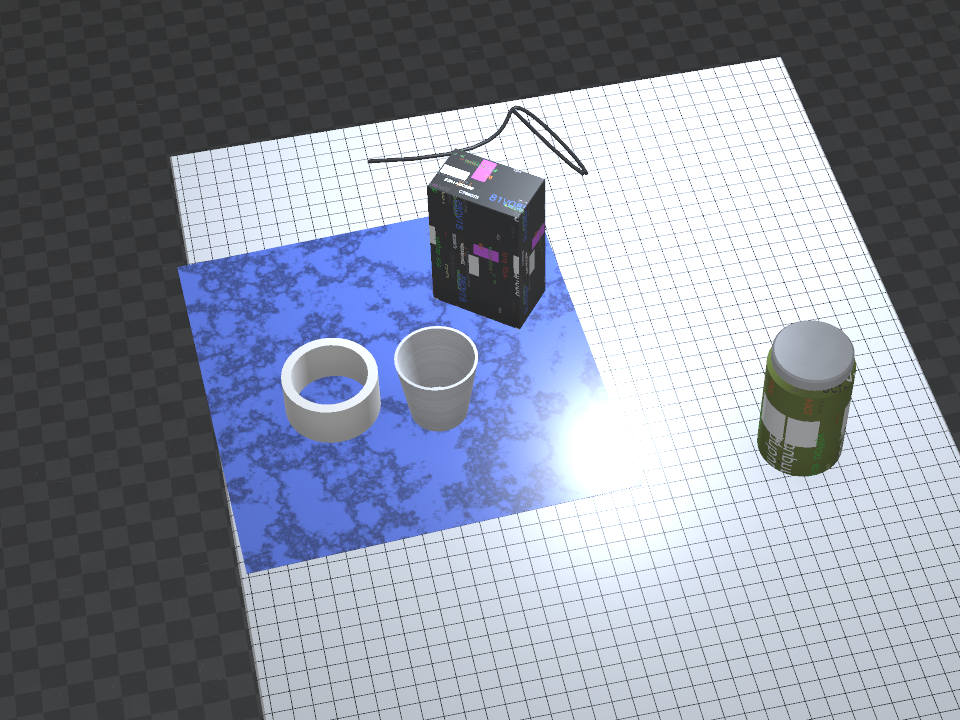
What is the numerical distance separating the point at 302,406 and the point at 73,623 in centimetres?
113.6

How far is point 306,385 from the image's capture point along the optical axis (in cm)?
215.0

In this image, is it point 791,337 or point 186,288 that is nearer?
point 791,337

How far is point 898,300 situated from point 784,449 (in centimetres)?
146.5

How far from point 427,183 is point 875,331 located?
20.21 inches

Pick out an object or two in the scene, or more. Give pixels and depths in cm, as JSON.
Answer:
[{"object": "jar", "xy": [806, 398], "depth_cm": 196.6}]

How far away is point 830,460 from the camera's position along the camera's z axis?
2051 millimetres

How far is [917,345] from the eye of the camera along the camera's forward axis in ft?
11.069

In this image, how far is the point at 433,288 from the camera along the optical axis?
2.210m

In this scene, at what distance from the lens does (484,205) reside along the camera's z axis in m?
2.077

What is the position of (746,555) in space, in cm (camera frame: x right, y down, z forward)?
(25.1, 18.4, 200.6)

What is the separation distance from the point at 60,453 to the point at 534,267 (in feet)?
4.379

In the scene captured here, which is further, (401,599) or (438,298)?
(438,298)

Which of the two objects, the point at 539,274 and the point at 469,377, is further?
the point at 539,274

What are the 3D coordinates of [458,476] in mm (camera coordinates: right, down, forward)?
(-21, 113, 2073)

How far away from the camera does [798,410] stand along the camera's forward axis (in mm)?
1982

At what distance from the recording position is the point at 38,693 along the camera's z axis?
3.002 m

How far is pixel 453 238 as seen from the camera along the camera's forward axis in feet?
7.003
